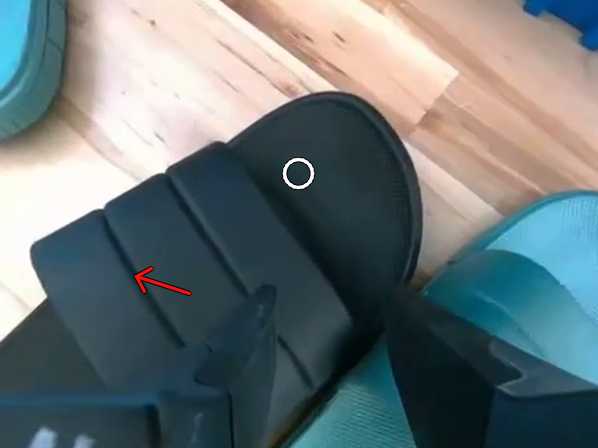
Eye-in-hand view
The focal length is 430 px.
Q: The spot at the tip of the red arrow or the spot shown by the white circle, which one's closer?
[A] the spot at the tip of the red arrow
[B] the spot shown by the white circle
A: A
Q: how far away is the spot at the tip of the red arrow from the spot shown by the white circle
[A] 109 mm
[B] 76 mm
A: B
